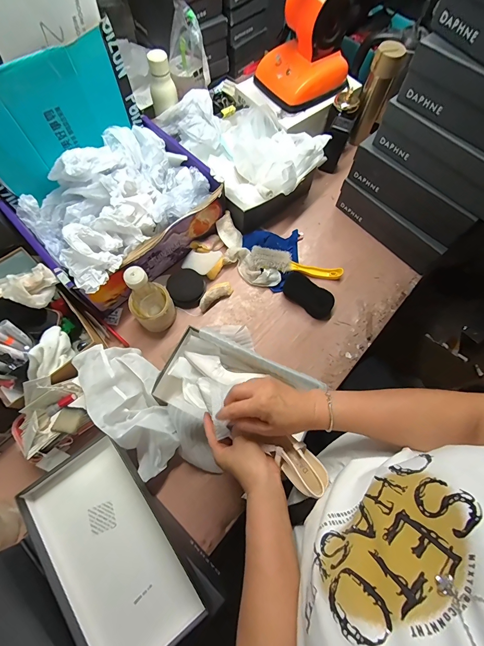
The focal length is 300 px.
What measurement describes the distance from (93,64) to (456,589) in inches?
34.57

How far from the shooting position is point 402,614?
0.194 m

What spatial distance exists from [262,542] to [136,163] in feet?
2.519

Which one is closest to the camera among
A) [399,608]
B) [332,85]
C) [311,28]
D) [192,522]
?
[399,608]

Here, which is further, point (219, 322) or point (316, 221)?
point (316, 221)

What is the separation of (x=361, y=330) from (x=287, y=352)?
182 millimetres

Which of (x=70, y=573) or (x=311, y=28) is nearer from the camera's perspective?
(x=70, y=573)

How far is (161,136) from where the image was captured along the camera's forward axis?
0.723m

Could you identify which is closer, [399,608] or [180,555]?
[399,608]

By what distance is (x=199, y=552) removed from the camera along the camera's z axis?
53.1 cm

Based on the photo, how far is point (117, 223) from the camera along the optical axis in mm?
590

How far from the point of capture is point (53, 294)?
0.610 meters

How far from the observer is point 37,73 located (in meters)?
0.533

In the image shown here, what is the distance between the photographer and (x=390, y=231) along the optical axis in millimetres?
747

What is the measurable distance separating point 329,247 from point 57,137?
2.165 ft

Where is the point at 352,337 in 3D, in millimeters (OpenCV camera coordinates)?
(258, 35, 703)

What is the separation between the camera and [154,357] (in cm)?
68.6

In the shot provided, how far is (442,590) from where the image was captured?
196mm

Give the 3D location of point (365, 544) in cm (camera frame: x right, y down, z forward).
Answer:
(10.2, 18.3, 25.0)

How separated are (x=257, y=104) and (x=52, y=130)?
20.14 inches

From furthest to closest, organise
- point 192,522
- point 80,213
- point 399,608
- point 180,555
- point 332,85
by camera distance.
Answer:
point 332,85 → point 80,213 → point 192,522 → point 180,555 → point 399,608

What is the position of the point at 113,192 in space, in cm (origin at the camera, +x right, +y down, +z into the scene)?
(-25.8, -26.2, 60.4)

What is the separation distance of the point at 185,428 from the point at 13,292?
41.8 centimetres
